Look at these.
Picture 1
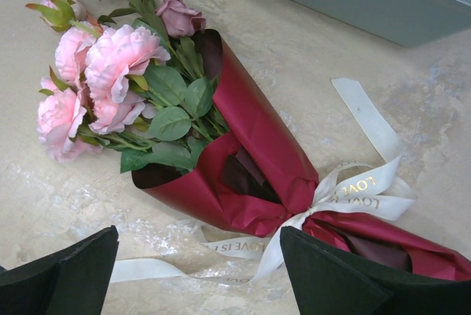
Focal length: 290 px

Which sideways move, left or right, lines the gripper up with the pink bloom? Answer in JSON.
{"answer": "left"}
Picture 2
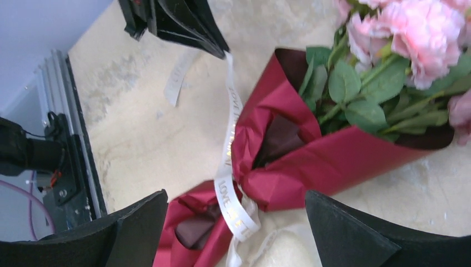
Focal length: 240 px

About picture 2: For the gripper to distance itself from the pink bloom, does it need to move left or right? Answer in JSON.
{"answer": "left"}
